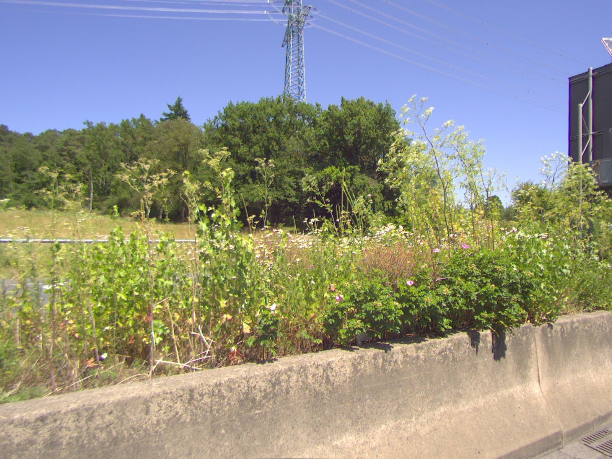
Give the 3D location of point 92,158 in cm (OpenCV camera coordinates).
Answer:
(-4260, -1352, 7391)

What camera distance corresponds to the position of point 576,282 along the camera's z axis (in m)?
3.98

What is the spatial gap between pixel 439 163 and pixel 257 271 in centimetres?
184

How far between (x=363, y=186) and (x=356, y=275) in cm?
4288

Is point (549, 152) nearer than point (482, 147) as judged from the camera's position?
No

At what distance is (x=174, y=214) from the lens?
2533 inches

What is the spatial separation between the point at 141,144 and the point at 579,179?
6301cm

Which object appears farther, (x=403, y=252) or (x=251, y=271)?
(x=403, y=252)

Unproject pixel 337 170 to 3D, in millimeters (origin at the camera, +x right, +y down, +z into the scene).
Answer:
(3796, -6842, 45695)

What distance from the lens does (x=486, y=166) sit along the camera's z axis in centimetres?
312

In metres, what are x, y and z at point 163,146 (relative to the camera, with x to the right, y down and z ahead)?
(-23.07, -12.86, 60.12)

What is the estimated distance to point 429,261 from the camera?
280cm

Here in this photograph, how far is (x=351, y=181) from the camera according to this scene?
47.2 meters

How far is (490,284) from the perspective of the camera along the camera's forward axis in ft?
9.49

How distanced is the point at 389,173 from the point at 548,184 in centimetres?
329

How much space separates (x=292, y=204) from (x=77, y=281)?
181 feet

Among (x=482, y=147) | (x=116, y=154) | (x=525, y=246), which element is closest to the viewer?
(x=482, y=147)

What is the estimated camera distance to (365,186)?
4500 cm

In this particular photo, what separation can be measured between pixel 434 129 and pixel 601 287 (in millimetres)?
2458

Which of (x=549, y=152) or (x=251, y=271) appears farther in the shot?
(x=549, y=152)

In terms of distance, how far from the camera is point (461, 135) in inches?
126

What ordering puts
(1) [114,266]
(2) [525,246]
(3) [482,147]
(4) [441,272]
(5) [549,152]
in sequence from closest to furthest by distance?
(1) [114,266] < (4) [441,272] < (3) [482,147] < (2) [525,246] < (5) [549,152]

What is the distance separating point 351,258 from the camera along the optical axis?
3108mm
